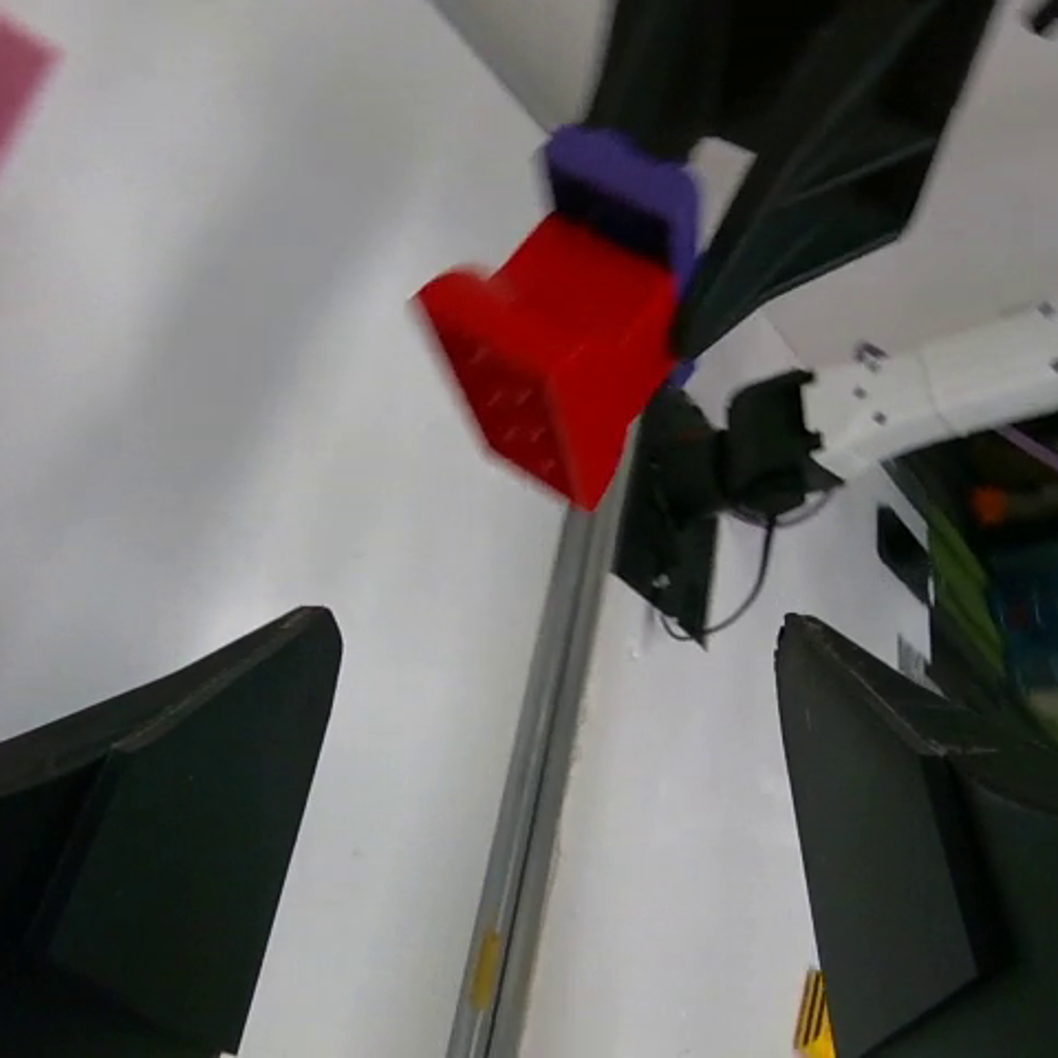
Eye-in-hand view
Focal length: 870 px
### Before I pick it up, is the held lego at (558, 364) wider than 7 centimeters?
A) No B) Yes
A) No

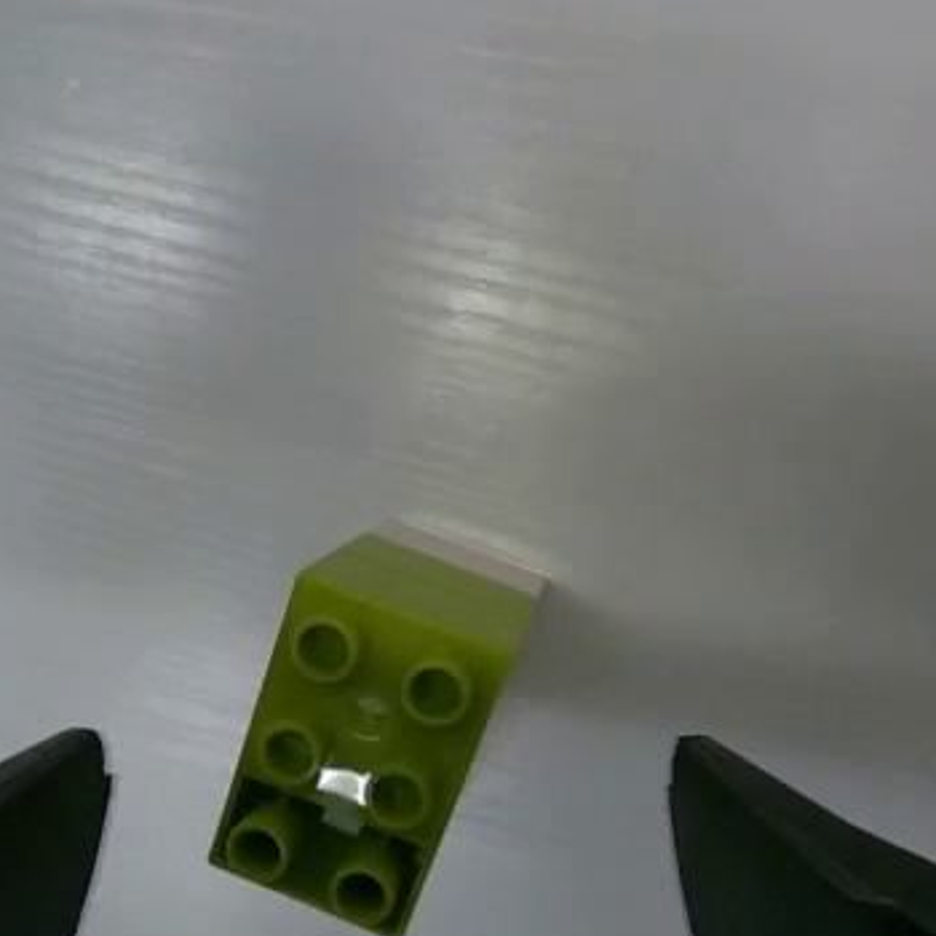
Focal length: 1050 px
### Before I pick it up, is the yellow-green lego at (381, 728) wider than 7.4 centimeters?
A) Yes B) No
B) No

